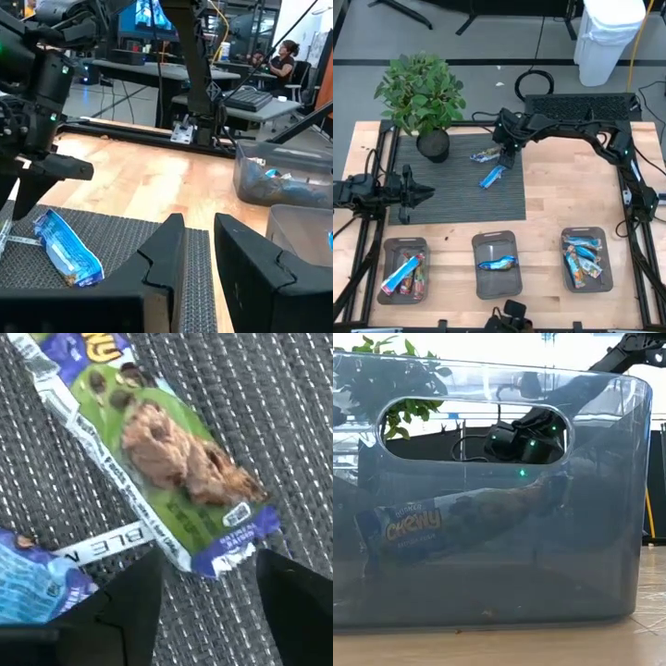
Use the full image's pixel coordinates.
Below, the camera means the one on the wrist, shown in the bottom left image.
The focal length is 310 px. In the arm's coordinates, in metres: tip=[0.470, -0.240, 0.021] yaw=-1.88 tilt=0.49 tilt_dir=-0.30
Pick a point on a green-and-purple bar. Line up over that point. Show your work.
Green-and-purple bar: at (159, 448)
Where the gripper would land: (208, 559)
Offset right in the image: about -0.019 m
Offset up in the image: about 0.040 m
Image right, in the arm's axes = (cos(yaw), sin(yaw)) = (cos(-1.88), sin(-1.88)) = (-0.304, -0.953)
Image up, in the arm's axes = (-sin(yaw), cos(yaw)) = (0.953, -0.304)
Move = offset right * image right + offset up * image up = -0.019 * (-0.304, -0.953) + 0.040 * (0.953, -0.304) = (0.044, 0.006) m
Target = tip + move = (0.470, -0.240) + (0.044, 0.006) = (0.514, -0.234) m
Length of the move = sqrt(0.044^2 + 0.006^2) = 0.044 m
Lined up before moving (within 0.02 m)? 0.044 >= 0.02, so no
